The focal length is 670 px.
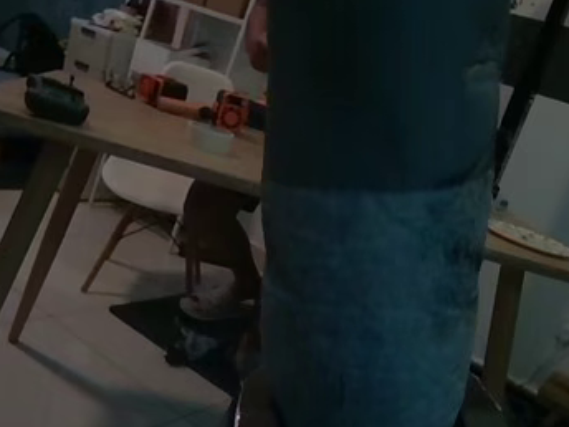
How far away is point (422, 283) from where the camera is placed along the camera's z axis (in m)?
0.072

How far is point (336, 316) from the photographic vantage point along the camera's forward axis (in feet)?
0.241

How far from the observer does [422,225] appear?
7.1 centimetres

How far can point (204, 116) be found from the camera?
132.1cm

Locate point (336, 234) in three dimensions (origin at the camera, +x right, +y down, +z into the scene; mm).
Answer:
(6, 2, 73)

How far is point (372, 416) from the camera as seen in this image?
74 mm

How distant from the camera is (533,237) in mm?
1204

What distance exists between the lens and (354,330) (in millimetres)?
73

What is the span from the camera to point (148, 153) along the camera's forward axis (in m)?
1.018

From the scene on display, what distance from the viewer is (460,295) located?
0.076 meters
